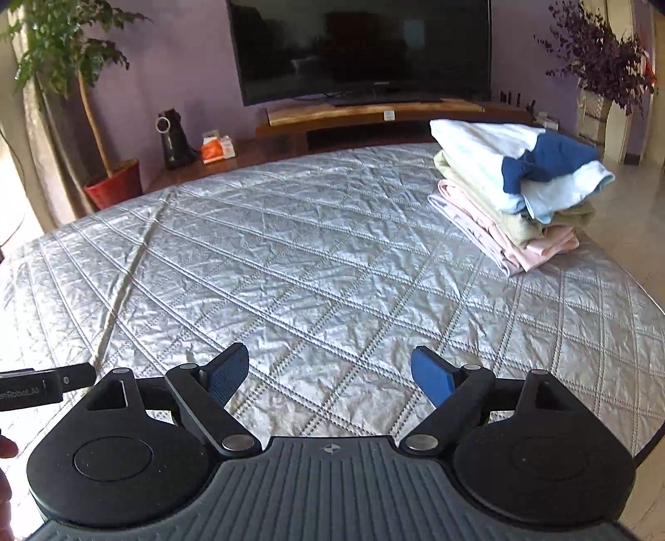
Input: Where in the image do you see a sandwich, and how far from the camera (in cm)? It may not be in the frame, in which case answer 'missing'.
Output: missing
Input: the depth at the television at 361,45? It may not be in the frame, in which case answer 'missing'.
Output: About 91.9 centimetres
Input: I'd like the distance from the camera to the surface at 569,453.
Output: About 4.2 centimetres
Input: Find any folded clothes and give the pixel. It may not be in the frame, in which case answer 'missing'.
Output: 511,183
